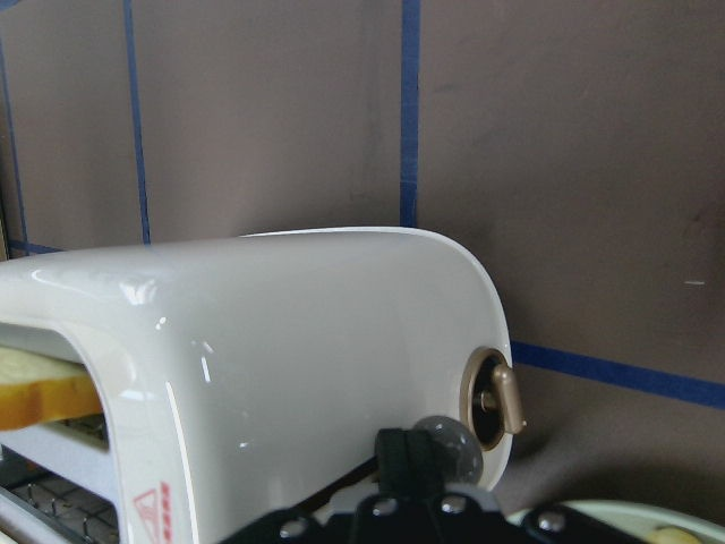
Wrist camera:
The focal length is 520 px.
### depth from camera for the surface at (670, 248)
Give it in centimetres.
It's about 19.7 centimetres away.

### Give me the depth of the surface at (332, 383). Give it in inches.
It's 5.7 inches away.

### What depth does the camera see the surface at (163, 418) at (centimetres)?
12.1 centimetres.

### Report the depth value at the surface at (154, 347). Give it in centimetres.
Around 12.4 centimetres.

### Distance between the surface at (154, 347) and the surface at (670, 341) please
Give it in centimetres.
Roughly 18.5 centimetres in a straight line.

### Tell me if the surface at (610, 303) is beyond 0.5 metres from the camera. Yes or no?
No.

